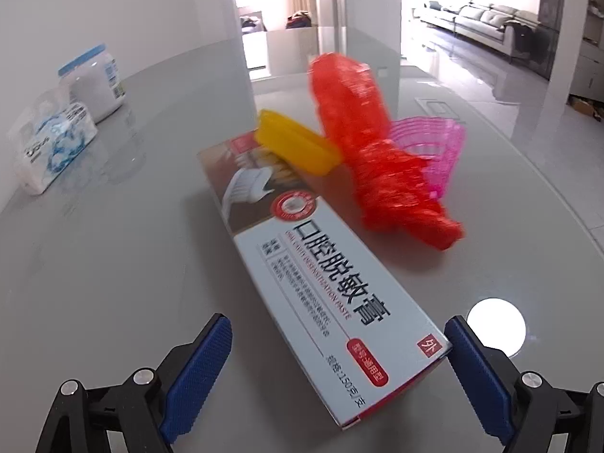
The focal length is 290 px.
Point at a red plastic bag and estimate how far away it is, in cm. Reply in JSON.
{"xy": [391, 189], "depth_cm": 16.3}
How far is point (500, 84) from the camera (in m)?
2.480
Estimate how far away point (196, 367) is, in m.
0.079
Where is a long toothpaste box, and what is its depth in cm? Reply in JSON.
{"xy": [352, 327], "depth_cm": 10.8}
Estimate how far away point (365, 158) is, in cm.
16.6
